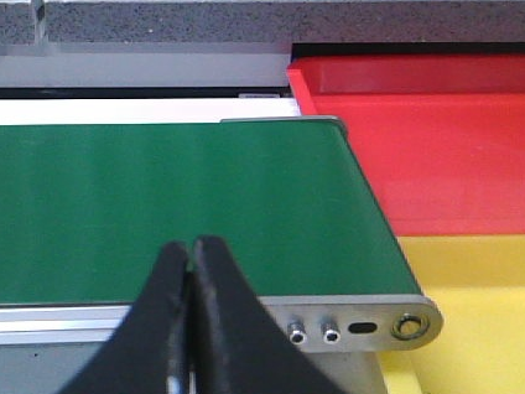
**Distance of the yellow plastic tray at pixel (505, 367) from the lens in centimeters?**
30.2 cm

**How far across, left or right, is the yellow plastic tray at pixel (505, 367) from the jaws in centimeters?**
right by 15.1 cm

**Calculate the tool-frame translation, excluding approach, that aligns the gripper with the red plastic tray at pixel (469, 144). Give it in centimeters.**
right by 21.7 cm / down by 11.7 cm

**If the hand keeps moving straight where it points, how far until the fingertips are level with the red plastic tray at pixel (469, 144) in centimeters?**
35.4 cm

